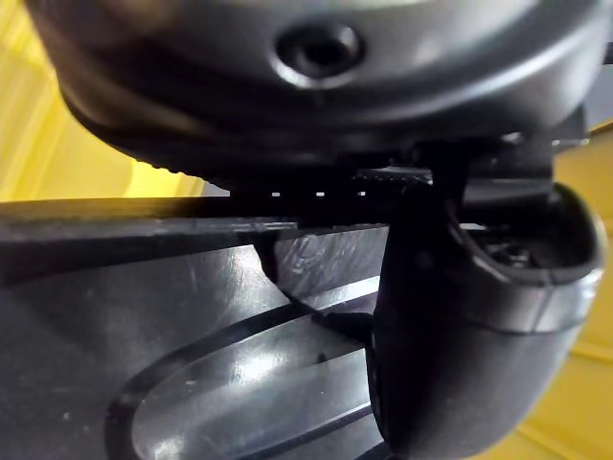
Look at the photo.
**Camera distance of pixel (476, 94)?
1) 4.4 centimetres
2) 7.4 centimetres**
1

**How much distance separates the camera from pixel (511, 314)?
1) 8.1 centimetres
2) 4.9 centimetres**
2

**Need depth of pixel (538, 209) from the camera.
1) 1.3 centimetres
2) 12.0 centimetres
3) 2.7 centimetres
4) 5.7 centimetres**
4

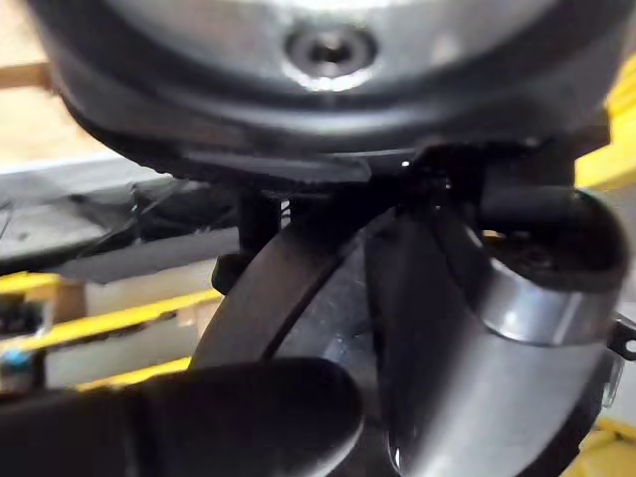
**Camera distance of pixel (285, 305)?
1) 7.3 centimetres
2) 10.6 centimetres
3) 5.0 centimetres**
1

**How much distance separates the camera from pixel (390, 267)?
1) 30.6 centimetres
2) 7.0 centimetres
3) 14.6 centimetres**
2

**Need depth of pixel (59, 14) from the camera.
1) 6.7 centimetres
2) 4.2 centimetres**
2

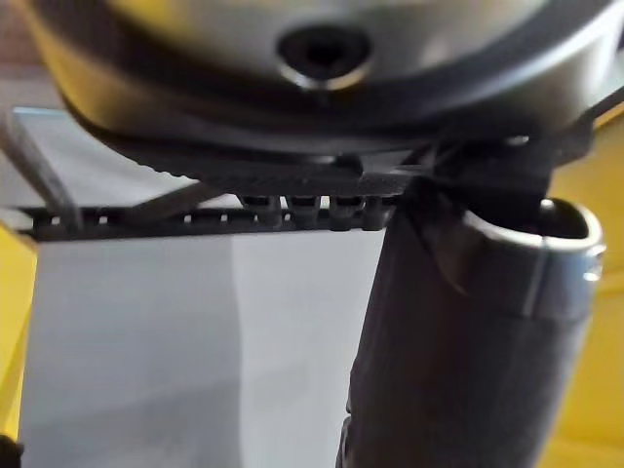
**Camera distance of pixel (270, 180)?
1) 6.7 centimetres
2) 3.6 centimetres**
1

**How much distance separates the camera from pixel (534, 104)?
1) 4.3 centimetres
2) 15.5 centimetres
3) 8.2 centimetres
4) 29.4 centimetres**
1

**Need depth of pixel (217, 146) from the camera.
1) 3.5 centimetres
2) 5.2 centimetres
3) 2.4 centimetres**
2

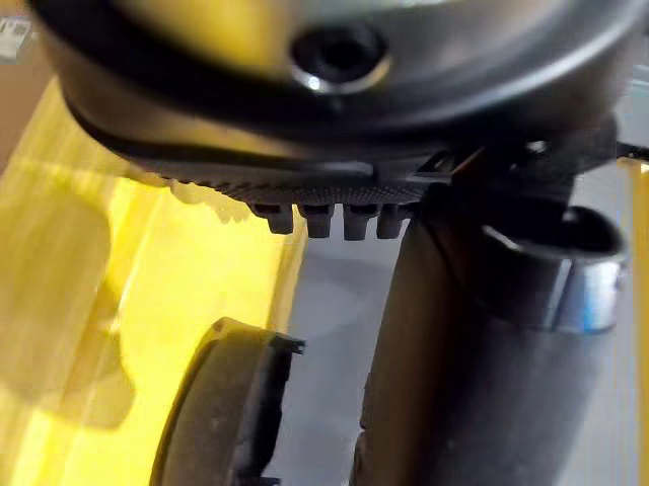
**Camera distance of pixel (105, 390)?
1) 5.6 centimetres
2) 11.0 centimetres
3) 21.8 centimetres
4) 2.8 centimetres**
2

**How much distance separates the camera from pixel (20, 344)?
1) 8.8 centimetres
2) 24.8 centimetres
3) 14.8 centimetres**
1

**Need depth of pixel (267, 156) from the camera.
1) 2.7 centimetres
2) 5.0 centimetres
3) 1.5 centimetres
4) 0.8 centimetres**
2

